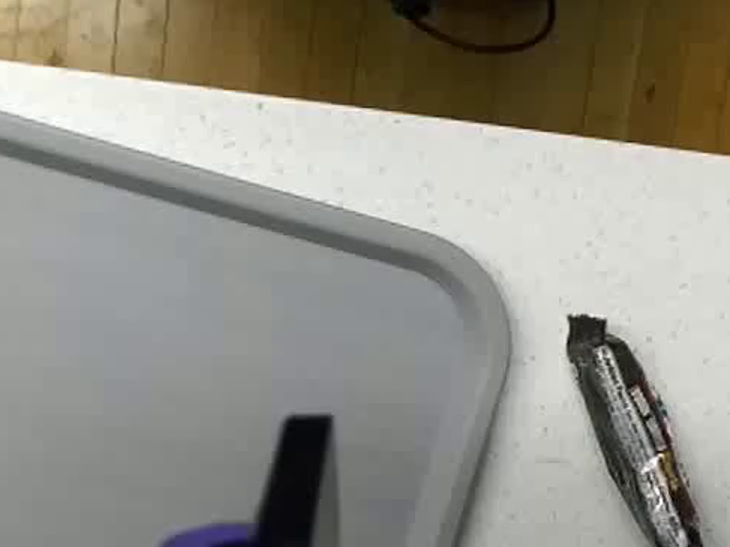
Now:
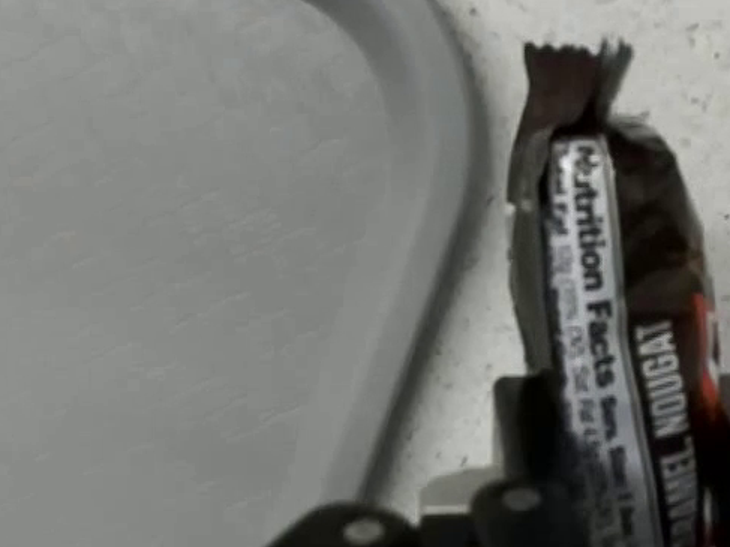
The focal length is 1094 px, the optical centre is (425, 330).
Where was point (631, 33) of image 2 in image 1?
[575, 277]
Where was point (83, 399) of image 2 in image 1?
hidden
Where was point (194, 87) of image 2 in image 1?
[361, 318]
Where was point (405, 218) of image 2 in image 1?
[476, 376]
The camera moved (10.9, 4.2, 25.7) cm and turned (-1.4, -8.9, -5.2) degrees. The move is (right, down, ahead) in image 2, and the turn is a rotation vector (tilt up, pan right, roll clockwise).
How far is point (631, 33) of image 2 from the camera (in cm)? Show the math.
In image 1: (575, 277)
Lens distortion: small
With the camera's turn undone = (575, 277) rotated by (1.4, 8.9, 5.2) degrees = (759, 270)
Parallax in y = 270 − 33 = 237 px
Pixels from centre = 270 − 330 = -60 px
Depth = (focal length × move down − pixels from centre × move ahead) / parallax = (1094 × 4.2 − (-60) × 25.7) / 237 = (4594.8 − (-1542)) / 237 = 6136.8 / 237 = 25.9 cm
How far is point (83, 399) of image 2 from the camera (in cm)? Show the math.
In image 1: hidden, so can't triangulate
Depth by eye ≈ 28.7 cm
